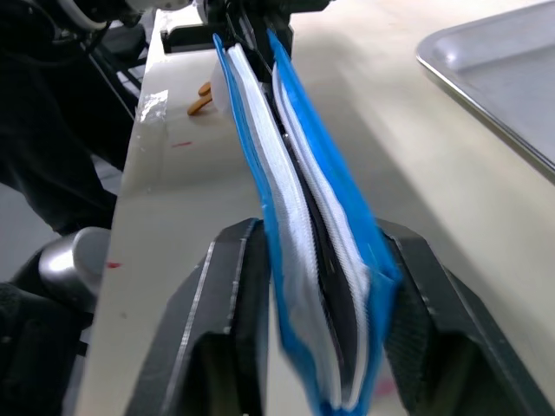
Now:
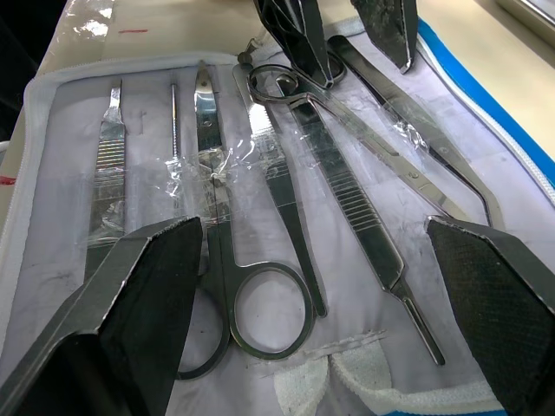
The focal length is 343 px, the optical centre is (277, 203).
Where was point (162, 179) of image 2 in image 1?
hidden
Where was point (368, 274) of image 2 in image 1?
hidden
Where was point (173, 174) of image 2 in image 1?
hidden
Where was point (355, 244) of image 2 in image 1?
hidden
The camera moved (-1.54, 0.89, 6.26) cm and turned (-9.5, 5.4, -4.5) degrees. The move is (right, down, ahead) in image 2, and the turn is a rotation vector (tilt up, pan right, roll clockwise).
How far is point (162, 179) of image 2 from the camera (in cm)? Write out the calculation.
Same point in image 1: hidden, so can't triangulate
Depth ≈ 11.4 cm
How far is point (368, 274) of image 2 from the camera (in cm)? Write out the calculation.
Same point in image 1: hidden, so can't triangulate
Depth ≈ 9.5 cm
